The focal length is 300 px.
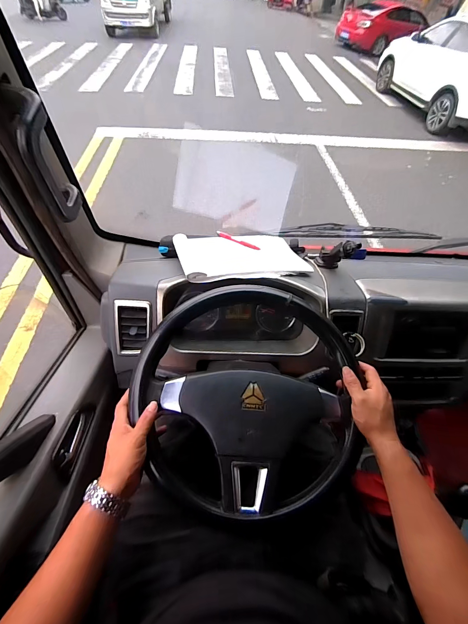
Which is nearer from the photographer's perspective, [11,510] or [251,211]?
[11,510]

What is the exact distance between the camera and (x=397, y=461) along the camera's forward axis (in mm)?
450

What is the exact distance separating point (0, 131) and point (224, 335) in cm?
54.7

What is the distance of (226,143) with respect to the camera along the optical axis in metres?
0.857

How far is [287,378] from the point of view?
0.535m

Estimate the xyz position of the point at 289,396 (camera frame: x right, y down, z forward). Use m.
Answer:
(0.097, 0.148, 0.525)

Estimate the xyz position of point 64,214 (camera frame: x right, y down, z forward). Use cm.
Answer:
(-28.0, -16.1, 49.0)

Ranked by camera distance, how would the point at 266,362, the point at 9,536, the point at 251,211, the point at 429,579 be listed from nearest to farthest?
the point at 429,579 < the point at 9,536 < the point at 266,362 < the point at 251,211

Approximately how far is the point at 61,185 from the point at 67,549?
555 mm

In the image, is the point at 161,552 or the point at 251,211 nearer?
the point at 161,552

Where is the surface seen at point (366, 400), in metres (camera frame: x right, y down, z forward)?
(0.221, 0.148, 0.495)

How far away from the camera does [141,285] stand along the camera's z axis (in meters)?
0.640

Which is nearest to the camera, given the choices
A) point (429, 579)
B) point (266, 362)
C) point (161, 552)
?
point (429, 579)

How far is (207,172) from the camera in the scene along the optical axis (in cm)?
86.2

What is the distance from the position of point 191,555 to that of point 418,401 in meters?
0.678

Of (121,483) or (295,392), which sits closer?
(121,483)

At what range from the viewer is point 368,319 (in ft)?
2.211

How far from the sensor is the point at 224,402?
0.510 meters

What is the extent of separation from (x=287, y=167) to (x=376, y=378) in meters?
0.625

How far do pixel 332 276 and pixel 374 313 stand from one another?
13.6cm

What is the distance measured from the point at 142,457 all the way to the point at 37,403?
11.54 inches

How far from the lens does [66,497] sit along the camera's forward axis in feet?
1.768

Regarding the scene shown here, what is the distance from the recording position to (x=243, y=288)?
59.5cm
